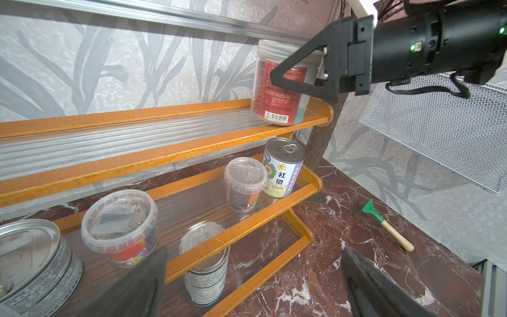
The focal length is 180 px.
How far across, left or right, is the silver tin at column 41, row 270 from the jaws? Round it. 7 inches to the left
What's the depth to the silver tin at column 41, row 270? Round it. roughly 6 inches
